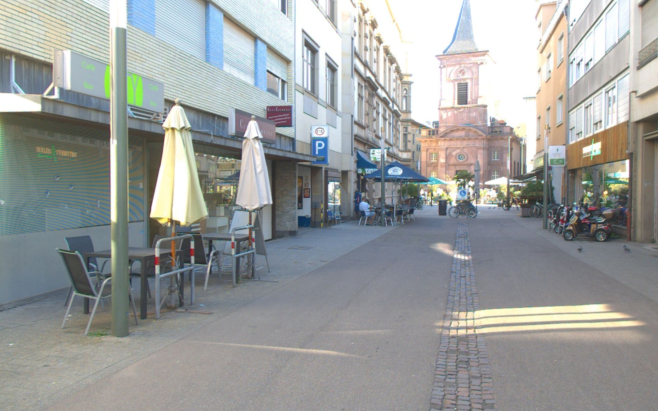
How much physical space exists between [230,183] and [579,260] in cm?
944

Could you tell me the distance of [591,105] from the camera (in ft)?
82.8

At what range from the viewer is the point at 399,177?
91.6 ft

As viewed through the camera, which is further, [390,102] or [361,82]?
[390,102]

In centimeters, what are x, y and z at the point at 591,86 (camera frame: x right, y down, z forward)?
(1122, -484, 2464)

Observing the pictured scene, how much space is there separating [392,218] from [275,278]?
20.5 metres

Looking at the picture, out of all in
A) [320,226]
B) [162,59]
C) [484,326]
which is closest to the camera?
[484,326]

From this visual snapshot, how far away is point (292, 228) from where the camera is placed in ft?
68.5

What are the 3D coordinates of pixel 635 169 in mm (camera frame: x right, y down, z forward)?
(9877, -1113, 18618)

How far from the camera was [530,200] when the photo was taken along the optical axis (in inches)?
1434

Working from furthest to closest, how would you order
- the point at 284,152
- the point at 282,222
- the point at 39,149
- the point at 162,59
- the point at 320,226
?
the point at 320,226 → the point at 282,222 → the point at 284,152 → the point at 162,59 → the point at 39,149

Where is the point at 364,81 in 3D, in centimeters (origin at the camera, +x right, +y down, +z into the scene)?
(217, -733, 3588)

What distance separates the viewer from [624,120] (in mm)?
19613

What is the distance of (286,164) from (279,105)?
2.51 metres

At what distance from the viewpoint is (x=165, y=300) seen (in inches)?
304

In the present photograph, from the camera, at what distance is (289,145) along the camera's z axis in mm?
20372

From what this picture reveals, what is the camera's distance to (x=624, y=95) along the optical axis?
1975 centimetres

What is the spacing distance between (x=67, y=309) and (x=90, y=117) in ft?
8.26

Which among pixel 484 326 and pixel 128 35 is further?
pixel 484 326

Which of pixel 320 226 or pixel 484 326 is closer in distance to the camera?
pixel 484 326

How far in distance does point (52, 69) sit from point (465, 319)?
677cm

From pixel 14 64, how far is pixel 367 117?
29.8 metres

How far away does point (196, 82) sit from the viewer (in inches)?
515
